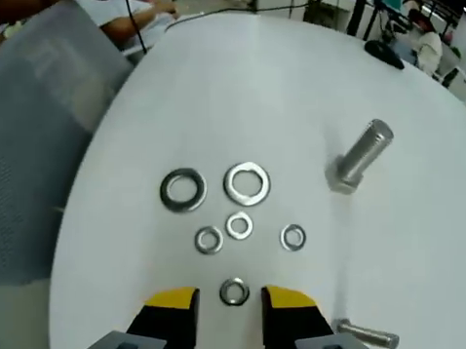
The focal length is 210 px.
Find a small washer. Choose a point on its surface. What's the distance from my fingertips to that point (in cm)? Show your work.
Where the fingertips would meet: pixel (228, 291), depth ≈ 12.5 cm
Small washer: pixel (231, 283), depth ≈ 12.5 cm
Forward = object depth - fingertip depth = 12.5 - 12.5 = 0.0 cm
Right of the fingertips ≈ 0.2 cm
Down from the fingertips ≈ -0.6 cm
Total distance = √(forward² + right² + down²) = √(0.0² + 0.2² + (-0.6)²) = 0.6 cm
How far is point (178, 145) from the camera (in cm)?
17.0
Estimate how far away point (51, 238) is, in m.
0.16
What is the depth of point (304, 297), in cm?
8.7
